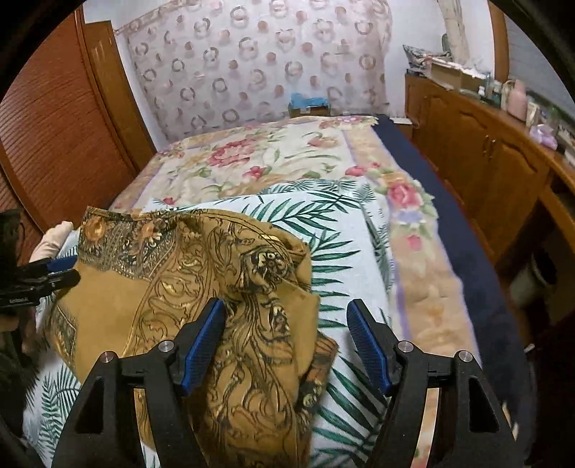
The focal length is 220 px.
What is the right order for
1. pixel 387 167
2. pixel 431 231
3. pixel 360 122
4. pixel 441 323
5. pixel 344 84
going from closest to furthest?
pixel 441 323
pixel 431 231
pixel 387 167
pixel 360 122
pixel 344 84

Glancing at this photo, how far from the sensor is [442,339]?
31.5 cm

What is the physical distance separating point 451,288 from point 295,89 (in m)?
1.746

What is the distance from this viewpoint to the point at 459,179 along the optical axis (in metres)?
1.053

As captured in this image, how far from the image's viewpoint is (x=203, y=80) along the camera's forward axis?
139.2 cm

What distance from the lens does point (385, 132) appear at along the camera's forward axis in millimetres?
1010

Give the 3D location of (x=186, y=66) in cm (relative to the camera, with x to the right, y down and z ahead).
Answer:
(-81.6, -144.6, 126.9)

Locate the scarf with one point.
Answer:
(173,288)

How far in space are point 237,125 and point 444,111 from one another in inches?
63.41

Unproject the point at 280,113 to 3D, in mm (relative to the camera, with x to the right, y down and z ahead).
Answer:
(-60, -1090, 1650)

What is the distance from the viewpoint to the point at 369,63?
4.049 ft

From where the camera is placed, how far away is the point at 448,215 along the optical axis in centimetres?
54.8

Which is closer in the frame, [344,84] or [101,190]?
[101,190]

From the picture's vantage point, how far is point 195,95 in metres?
1.483

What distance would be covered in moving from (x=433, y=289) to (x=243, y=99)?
1.848 metres

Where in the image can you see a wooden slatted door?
(61,137)

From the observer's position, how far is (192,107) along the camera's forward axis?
157.0 cm

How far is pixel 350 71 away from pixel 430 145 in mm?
821

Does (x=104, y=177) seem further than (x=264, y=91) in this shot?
No
